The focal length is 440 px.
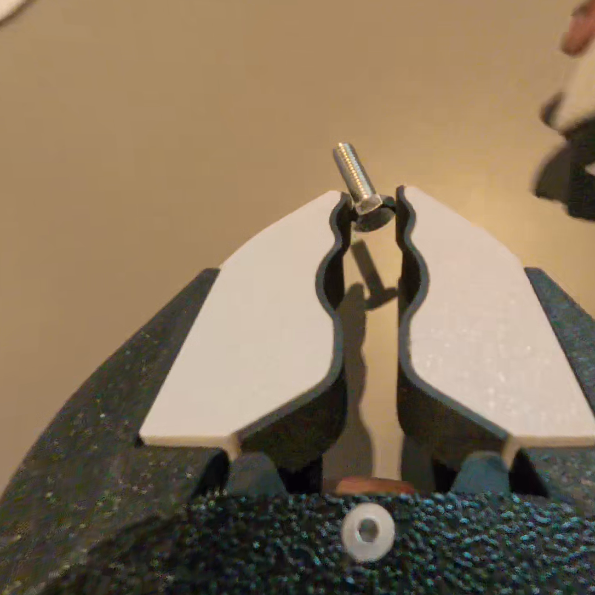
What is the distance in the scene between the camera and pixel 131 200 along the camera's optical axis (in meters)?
0.238

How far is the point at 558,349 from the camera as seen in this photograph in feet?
0.240

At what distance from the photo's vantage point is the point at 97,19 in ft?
0.902

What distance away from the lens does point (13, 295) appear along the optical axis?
244 millimetres

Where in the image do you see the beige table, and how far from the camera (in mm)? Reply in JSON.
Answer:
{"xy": [245, 27], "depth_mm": 243}

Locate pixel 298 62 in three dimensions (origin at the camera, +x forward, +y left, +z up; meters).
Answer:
(0.228, -0.002, 0.129)

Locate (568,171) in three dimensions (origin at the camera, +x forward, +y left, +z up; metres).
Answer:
(0.174, -0.122, 0.057)

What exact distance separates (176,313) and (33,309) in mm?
179

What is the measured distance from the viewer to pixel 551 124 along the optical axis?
18.0 centimetres

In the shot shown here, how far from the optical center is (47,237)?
0.811 ft

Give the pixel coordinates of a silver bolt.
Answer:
(355, 181)

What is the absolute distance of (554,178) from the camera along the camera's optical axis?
6.92 inches

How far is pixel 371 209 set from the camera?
0.131 m

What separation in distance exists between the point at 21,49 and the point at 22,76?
0.023m
